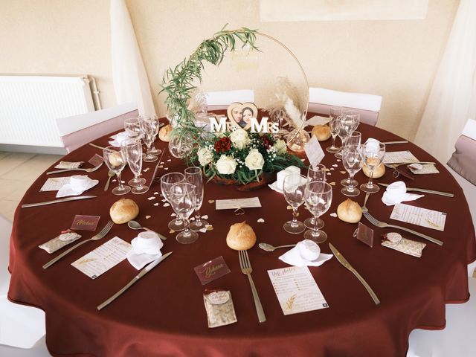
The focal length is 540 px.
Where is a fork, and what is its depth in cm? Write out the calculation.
Pixel: (398, 227)
Endpoints: (364, 215), (442, 243)
Size in the image = sqrt((442 - 364)**2 + (243 - 215)**2) = 83 px
Real size ~ 19.6 cm
Depth = focal length * real size / size in the image = 540 * 19.6 / 83 = 127.5 cm
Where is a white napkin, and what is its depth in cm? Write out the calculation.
Pixel: (305, 254)
Endpoints: (280, 256), (332, 254)
Size in the image = sqrt((332 - 280)**2 + (256 - 254)**2) = 52 px
Real size ~ 10.9 cm
Depth = focal length * real size / size in the image = 540 * 10.9 / 52 = 113.2 cm
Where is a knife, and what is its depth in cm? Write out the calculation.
Pixel: (133, 280)
Endpoints: (98, 309), (170, 251)
Size in the image = sqrt((170 - 98)**2 + (309 - 251)**2) = 92 px
Real size ~ 19.4 cm
Depth = focal length * real size / size in the image = 540 * 19.4 / 92 = 113.9 cm
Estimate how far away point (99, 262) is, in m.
1.159
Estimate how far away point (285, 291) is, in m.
1.072
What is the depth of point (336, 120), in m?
1.655
